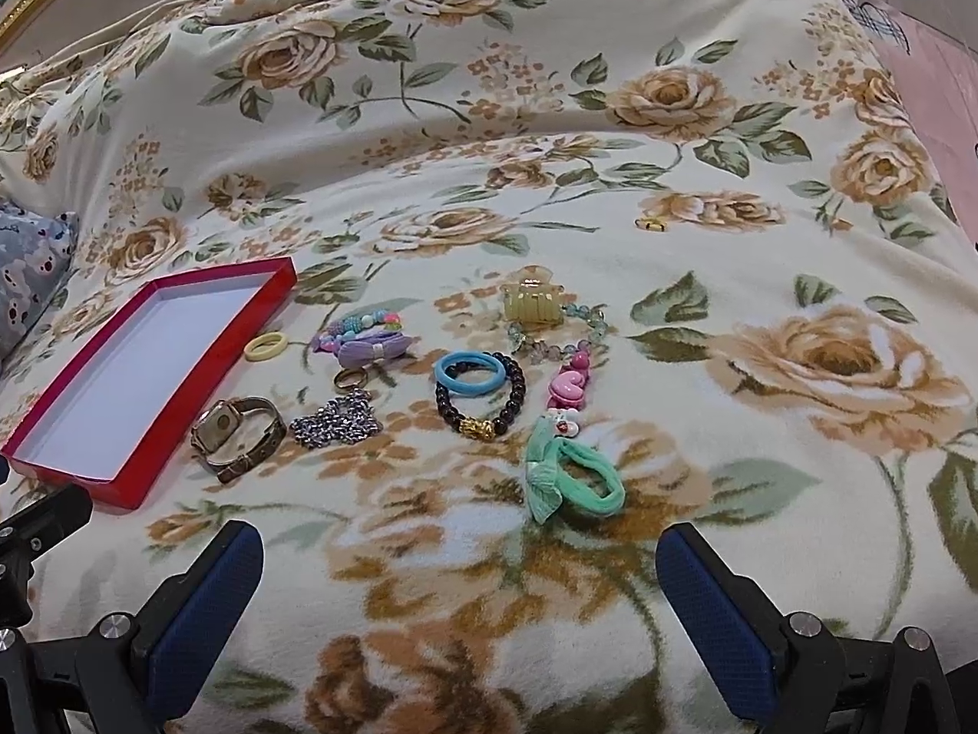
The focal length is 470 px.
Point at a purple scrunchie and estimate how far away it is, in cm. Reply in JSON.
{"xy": [373, 348], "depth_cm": 29.8}
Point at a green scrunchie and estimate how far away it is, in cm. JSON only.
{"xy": [548, 483], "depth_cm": 17.5}
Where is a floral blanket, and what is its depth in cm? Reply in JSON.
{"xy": [668, 126], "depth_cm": 54.8}
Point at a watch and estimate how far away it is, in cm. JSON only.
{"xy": [219, 420], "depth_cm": 28.3}
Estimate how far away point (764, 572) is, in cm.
14.6
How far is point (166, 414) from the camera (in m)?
0.279
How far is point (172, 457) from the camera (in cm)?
28.0
